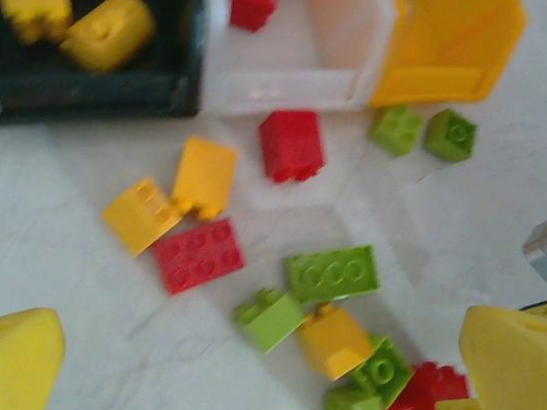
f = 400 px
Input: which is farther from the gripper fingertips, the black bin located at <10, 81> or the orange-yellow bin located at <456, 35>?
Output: The orange-yellow bin.
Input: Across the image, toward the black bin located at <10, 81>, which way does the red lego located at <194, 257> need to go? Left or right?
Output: Left.
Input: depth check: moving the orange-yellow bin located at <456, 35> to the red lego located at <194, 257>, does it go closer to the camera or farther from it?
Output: Closer.
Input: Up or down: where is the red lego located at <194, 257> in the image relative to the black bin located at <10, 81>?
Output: Down.
